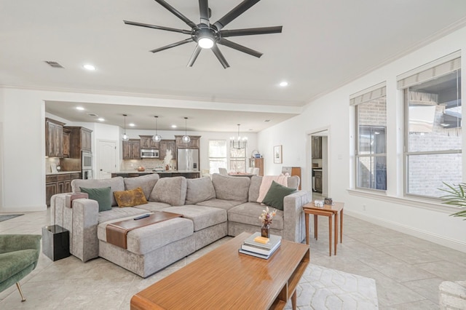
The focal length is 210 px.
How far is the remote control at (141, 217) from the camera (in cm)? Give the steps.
Opposite edges: (133, 218), (150, 214)
Actual size across the view: about 21.3 cm
Size in pixels = sqrt((150 - 133)^2 + (218 - 214)^2) = 17 px
Distance from the camera = focal length * actual size / size in pixels = 210 * 21.3 / 17 = 263.1 cm
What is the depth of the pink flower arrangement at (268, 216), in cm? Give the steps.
Opposite edges: (271, 208), (262, 226)
Actual size across the view: about 17.4 cm
Size in pixels = sqrt((271 - 262)^2 + (226 - 208)^2) = 20 px
Distance from the camera = focal length * actual size / size in pixels = 210 * 17.4 / 20 = 182.7 cm
